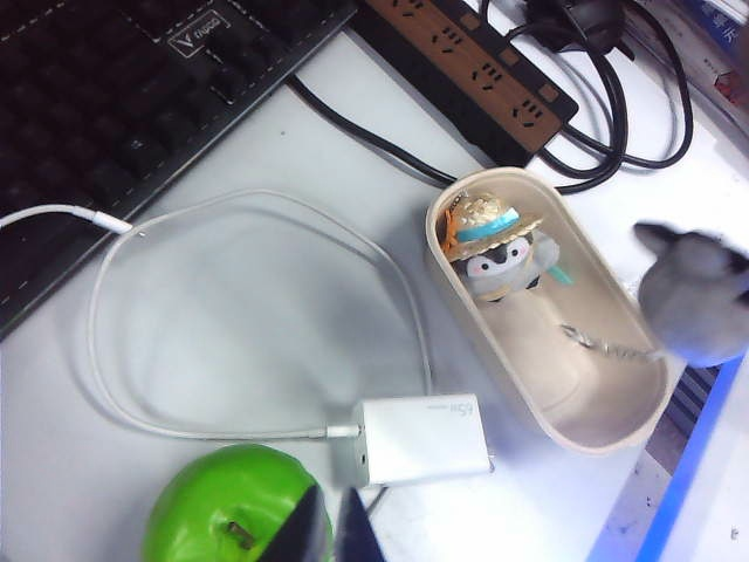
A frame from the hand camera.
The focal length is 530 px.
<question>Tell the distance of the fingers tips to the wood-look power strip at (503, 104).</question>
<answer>14.4 inches</answer>
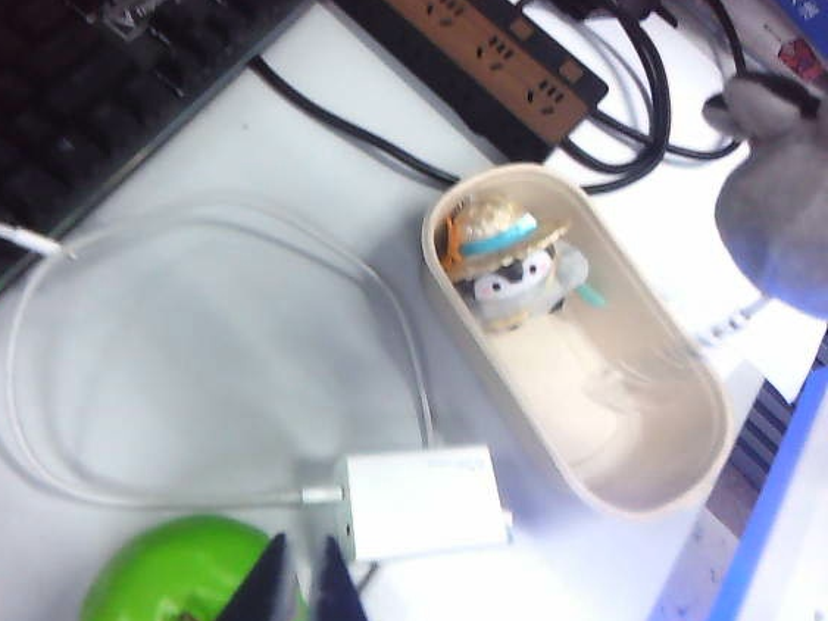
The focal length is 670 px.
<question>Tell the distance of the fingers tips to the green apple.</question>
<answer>5.6 inches</answer>
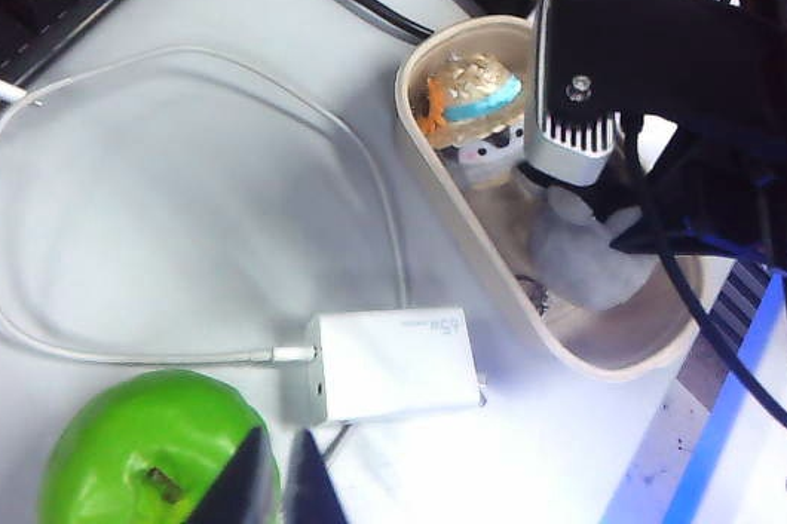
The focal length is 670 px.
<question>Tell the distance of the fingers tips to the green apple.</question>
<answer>5.3 inches</answer>
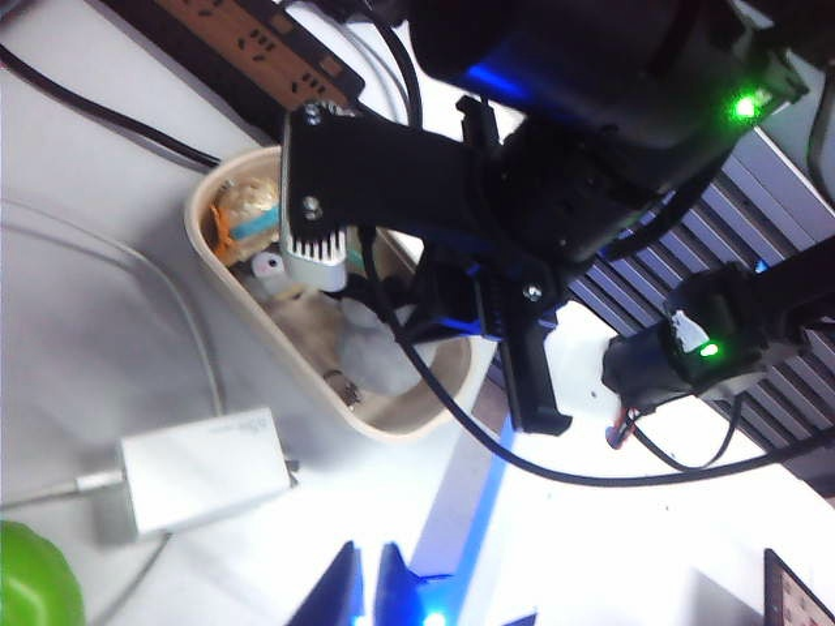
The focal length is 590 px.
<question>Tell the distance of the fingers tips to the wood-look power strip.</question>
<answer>14.8 inches</answer>
